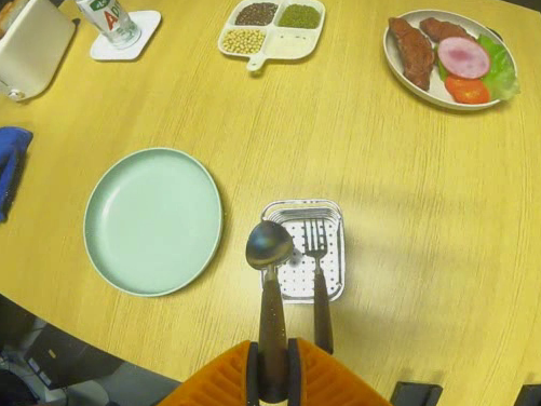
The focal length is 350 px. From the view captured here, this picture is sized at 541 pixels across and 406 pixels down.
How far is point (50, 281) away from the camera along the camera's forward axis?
1.502 ft

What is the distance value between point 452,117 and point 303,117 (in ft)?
0.650

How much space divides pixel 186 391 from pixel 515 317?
15.56 inches

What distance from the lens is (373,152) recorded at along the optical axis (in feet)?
1.363

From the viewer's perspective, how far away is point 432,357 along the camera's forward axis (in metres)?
0.332

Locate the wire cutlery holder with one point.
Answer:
(305,213)

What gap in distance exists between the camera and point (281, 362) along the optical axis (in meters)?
0.122

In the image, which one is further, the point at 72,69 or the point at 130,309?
the point at 72,69

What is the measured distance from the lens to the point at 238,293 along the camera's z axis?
0.401m

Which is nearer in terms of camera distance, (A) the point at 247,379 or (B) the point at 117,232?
(A) the point at 247,379

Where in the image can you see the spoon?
(269, 247)

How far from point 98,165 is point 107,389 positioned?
1.218 metres

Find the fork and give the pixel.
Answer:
(321,289)

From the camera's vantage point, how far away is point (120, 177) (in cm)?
46.3

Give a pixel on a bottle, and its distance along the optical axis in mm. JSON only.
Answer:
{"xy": [105, 10], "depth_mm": 461}

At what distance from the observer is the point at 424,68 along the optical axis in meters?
0.404

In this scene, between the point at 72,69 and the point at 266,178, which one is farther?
the point at 72,69

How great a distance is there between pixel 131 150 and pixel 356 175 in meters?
0.323

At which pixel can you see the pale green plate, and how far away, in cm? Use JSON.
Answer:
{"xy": [153, 220], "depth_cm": 44.3}

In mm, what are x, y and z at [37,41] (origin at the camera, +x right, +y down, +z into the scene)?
(-460, -370, 517)

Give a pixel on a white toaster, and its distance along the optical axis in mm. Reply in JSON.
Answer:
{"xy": [23, 46], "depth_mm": 485}

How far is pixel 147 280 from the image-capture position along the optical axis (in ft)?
1.377

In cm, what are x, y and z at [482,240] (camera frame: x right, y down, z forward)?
(24.6, 4.9, 35.7)
